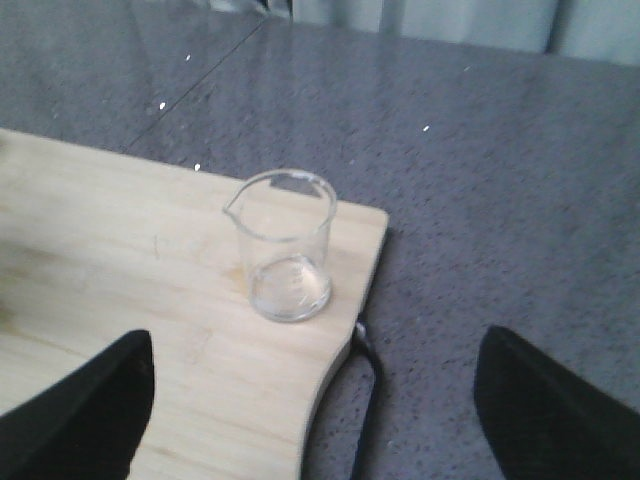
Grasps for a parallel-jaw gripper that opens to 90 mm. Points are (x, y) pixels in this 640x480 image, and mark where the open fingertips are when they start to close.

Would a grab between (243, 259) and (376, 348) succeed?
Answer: No

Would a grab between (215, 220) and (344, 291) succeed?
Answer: Yes

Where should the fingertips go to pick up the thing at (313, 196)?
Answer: [[204, 248], [359, 239]]

